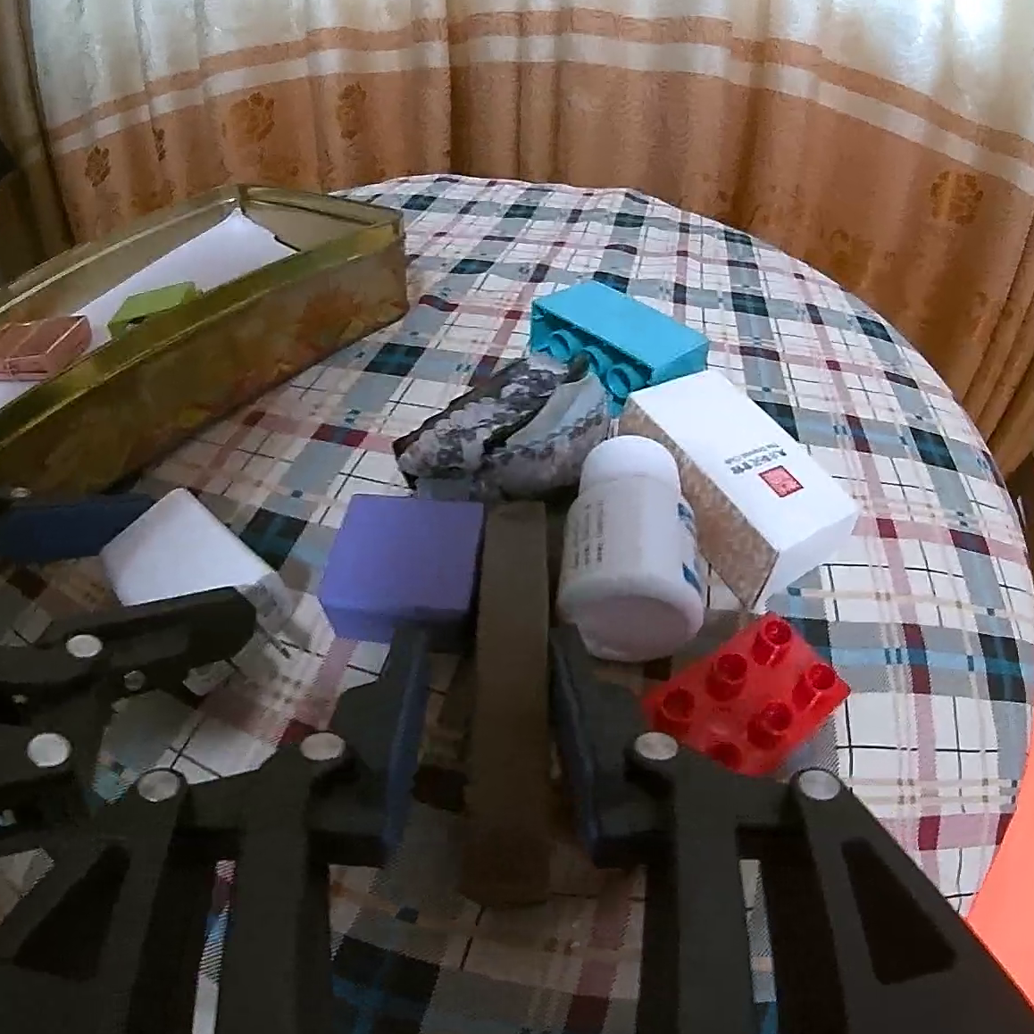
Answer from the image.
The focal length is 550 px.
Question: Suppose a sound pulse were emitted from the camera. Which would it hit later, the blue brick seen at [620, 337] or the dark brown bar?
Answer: The blue brick.

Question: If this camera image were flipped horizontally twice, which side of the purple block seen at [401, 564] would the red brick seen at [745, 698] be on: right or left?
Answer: Right.

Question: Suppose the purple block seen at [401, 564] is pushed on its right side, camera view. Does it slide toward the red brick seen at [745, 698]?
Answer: No.

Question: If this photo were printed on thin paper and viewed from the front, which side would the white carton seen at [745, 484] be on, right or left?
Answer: Right.

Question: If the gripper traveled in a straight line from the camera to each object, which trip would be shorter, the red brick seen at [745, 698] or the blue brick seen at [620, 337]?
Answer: The red brick.

